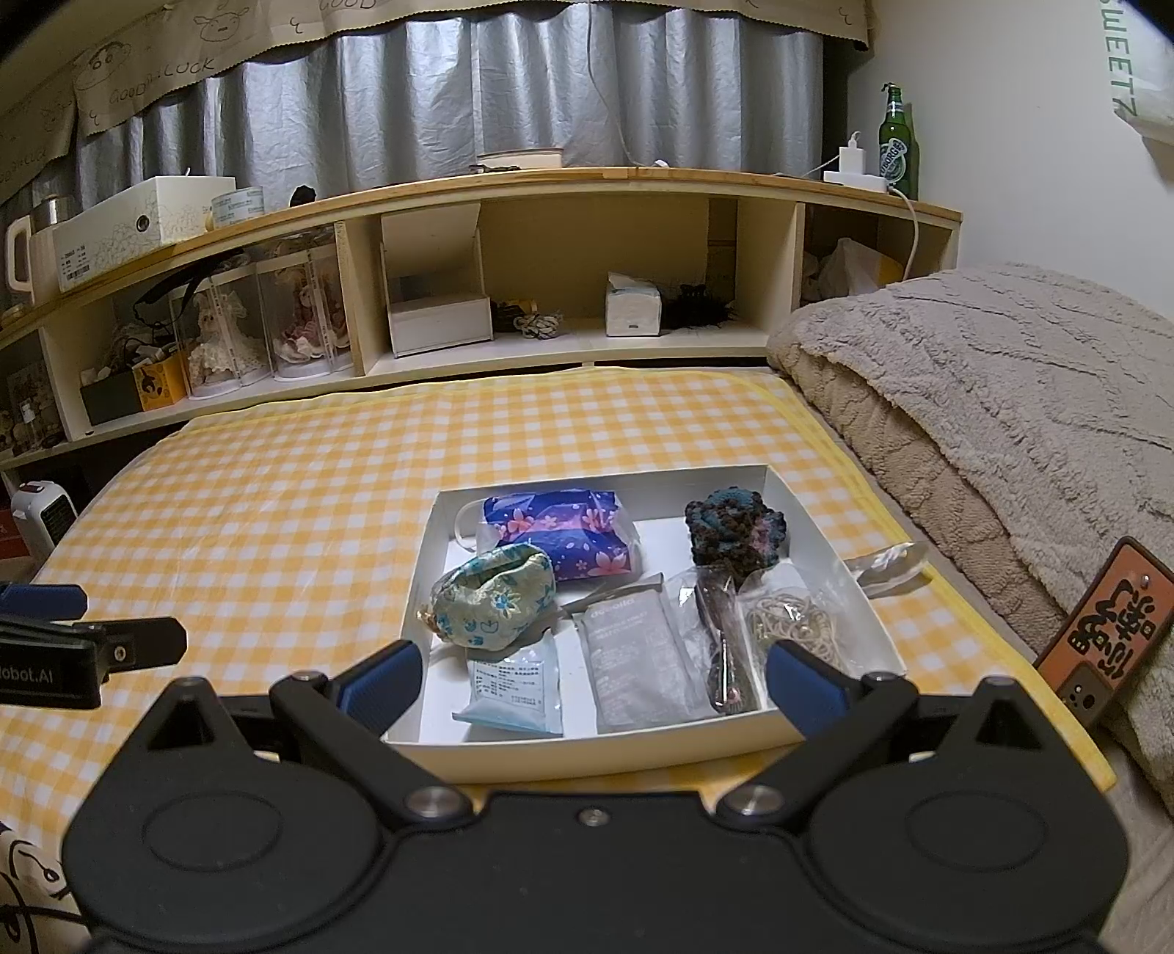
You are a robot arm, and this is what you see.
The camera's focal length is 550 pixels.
### What gripper opening do I need for the small floral pouch at <483, 604>?
a. 12 cm
b. 4 cm
c. 7 cm
c.

### how far between the white box at <454, 750> and the small floral pouch at <483, 604>
a. 11 cm
b. 6 cm
a.

### How far does the small floral pouch at <483, 604> extend at its longest?
a. 4 cm
b. 3 cm
c. 9 cm
d. 6 cm
c.

### Let me know the depth of the small floral pouch at <483, 604>.
a. 19 cm
b. 36 cm
c. 138 cm
d. 71 cm
b.

### The white box at <454, 750> and the yellow checked cloth: which one is nearer to the camera?
a. the white box
b. the yellow checked cloth
a.

